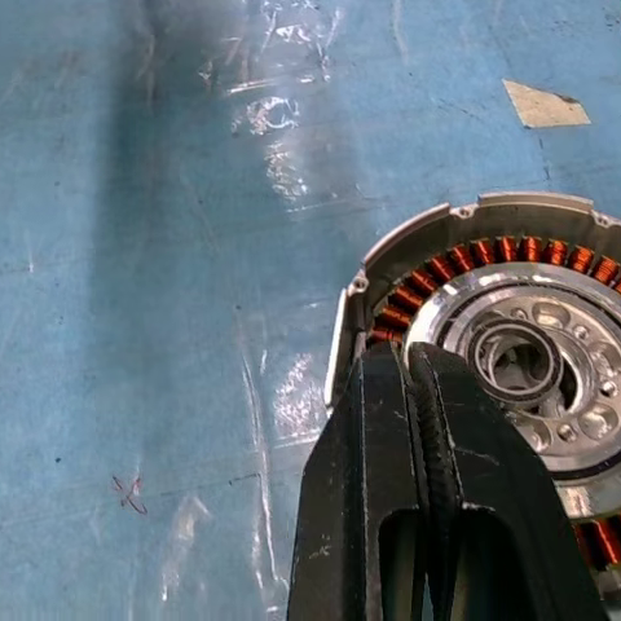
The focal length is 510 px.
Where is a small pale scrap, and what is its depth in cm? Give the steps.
Position in the image: (541, 109)
Opposite edges: (512, 102), (589, 123)
Size in the image = sqrt((589 - 512)^2 + (123 - 102)^2) = 80 px
Physical size: about 3.0 cm
Distance from the camera = focal length * physical size / size in the image = 510 * 3.0 / 80 = 19.1 cm
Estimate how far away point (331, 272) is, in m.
0.16
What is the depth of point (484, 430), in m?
0.07
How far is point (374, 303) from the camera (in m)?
0.12
